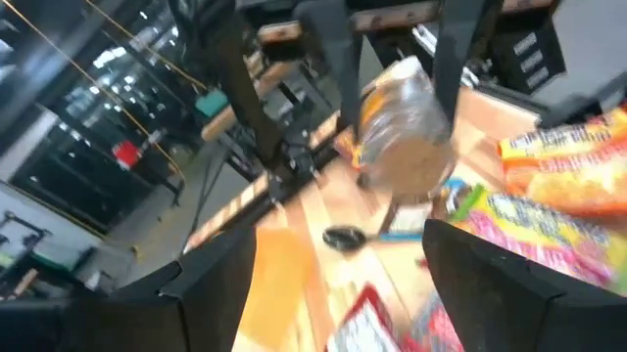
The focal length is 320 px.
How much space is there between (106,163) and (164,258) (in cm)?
185.1

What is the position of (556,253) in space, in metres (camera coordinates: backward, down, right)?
(-0.259, 0.062, 0.199)

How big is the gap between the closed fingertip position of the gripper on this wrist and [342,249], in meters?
0.376

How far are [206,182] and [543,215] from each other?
4.071 m

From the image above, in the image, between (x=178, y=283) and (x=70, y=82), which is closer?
(x=178, y=283)

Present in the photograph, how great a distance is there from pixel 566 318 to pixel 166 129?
464.7 cm

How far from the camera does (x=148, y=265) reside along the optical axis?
348.1 cm

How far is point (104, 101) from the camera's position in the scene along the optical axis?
3902 mm

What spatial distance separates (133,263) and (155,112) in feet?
6.217

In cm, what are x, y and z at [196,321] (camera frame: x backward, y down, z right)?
(-6.4, 2.9, -2.4)

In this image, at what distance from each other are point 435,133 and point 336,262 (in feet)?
1.228

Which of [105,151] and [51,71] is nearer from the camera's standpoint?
[51,71]

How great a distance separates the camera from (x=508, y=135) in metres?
0.418

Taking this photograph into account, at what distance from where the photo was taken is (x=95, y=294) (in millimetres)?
3093

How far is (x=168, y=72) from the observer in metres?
3.872

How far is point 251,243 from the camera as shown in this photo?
0.100 meters

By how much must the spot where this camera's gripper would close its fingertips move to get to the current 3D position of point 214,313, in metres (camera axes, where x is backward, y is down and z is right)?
(0.036, 0.012, -0.034)

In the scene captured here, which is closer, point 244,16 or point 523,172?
point 244,16

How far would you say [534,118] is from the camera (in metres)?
0.409

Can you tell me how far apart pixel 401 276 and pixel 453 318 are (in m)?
0.314

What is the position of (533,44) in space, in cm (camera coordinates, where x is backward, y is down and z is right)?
(-62.2, -26.7, 43.2)

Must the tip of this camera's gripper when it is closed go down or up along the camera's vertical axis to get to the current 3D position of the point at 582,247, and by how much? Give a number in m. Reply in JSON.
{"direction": "down", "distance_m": 0.037}

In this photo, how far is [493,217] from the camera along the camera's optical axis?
0.306 metres

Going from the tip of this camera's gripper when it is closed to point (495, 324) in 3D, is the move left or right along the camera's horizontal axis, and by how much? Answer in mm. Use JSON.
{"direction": "right", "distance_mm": 31}

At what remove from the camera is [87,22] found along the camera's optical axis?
11.589 ft

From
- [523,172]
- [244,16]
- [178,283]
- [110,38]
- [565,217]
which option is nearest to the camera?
[178,283]

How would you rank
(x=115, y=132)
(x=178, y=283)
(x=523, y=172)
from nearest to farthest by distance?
(x=178, y=283) → (x=523, y=172) → (x=115, y=132)
